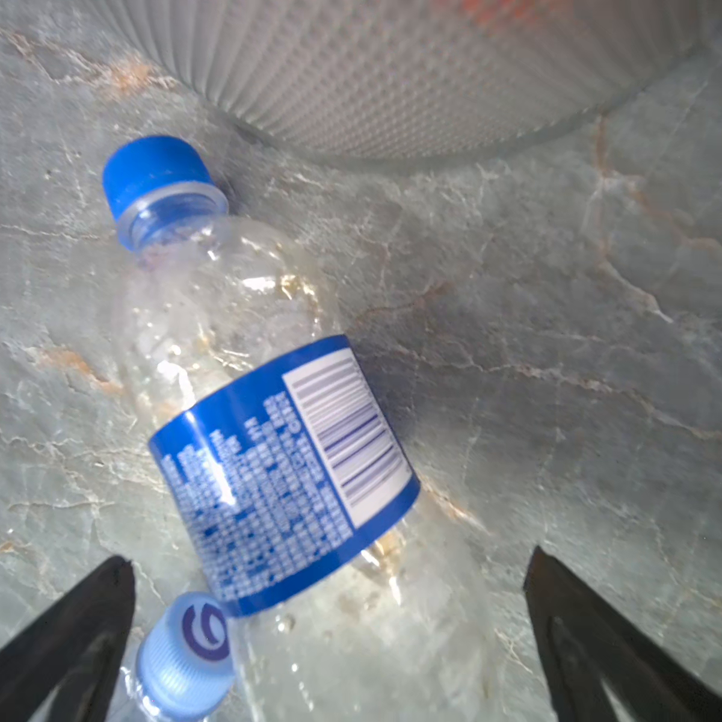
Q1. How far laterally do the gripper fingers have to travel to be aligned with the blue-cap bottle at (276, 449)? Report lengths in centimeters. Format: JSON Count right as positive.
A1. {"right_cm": -1}

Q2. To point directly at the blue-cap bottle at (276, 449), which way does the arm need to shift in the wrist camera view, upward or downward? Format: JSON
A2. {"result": "up"}

